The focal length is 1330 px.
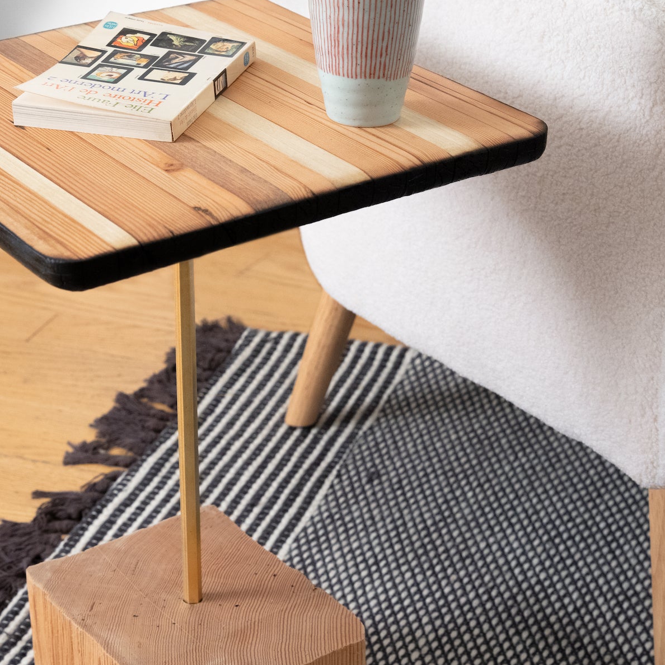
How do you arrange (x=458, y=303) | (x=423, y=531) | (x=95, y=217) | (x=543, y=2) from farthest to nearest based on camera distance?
(x=423, y=531) > (x=458, y=303) > (x=543, y=2) > (x=95, y=217)

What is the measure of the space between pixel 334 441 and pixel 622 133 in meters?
0.60

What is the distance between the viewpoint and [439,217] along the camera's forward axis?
1042mm

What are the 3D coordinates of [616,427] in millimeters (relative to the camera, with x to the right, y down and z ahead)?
(206, 69, 968)

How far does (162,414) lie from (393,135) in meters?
0.68

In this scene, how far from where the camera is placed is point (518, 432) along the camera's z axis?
140 centimetres

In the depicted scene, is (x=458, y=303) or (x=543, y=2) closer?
(x=543, y=2)

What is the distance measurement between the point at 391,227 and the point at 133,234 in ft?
1.45

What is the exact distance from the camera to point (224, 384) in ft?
4.84

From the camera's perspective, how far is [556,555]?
122cm

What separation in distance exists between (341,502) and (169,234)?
65cm

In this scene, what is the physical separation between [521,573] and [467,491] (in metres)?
0.13

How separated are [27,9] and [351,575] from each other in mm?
1164

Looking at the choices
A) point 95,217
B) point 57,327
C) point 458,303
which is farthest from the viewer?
point 57,327

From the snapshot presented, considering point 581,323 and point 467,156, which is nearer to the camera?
point 467,156

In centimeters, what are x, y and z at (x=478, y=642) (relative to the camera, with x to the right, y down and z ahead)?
(12, 26, 112)

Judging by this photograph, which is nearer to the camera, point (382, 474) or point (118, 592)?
point (118, 592)

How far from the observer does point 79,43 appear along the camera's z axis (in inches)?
35.8

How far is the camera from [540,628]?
3.74 feet

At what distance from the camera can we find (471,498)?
130cm

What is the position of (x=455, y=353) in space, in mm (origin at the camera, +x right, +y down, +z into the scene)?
(100, 17, 1088)

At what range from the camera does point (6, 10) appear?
2000 millimetres

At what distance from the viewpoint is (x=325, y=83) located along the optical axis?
0.82 meters
